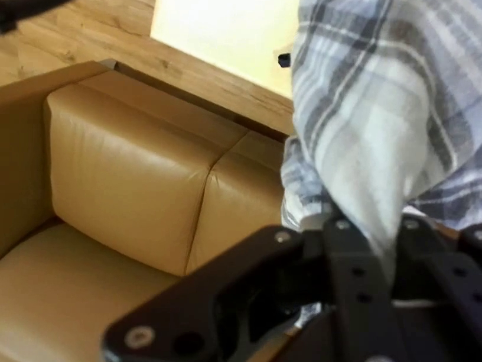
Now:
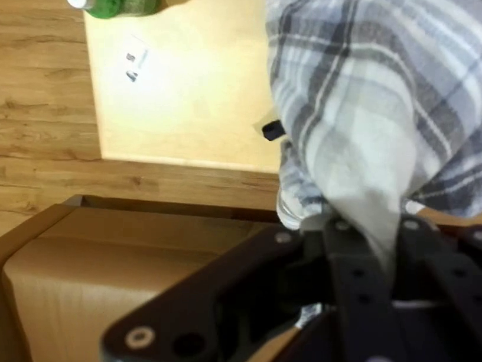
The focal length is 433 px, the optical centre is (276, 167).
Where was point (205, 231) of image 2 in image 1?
[209, 123]
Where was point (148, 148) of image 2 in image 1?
[188, 41]
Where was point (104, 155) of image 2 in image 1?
[151, 36]
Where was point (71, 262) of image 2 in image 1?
[100, 110]
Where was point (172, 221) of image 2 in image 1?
[185, 106]
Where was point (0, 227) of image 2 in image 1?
[39, 64]
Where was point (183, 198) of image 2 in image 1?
[199, 91]
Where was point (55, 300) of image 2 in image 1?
[80, 136]
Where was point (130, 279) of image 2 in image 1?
[142, 138]
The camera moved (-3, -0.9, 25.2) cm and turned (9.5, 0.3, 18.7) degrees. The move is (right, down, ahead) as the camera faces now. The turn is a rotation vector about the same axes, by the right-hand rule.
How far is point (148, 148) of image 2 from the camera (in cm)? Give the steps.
Same point in image 1: (188, 41)
Lens distortion: small
Without the rotation = (188, 41) rotated by (-9.5, -0.3, -18.7) degrees = (165, 148)
Shift in x = 165 - 148 = 17 px
Pixels from centre = 165 - 276 = -111 px
Depth = (focal length × move right - pixels from centre × move ahead) / shift = (433 × (-3) - (-111) × 25.2) / 17 = (-1299 - (-2797.2)) / 17 = 1498.2 / 17 = 88.1 cm
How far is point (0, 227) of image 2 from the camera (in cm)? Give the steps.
Same point in image 1: (39, 64)
Lens distortion: small
Without the rotation = (39, 64) rotated by (-9.5, -0.3, -18.7) degrees = (30, 217)
Shift in x = 30 - 0 = 30 px
Pixels from centre = 30 - 276 = -246 px
Depth = (focal length × move right - pixels from centre × move ahead) / shift = (433 × (-3) - (-246) × 25.2) / 30 = (-1299 - (-6199.2)) / 30 = 4900.2 / 30 = 163.3 cm
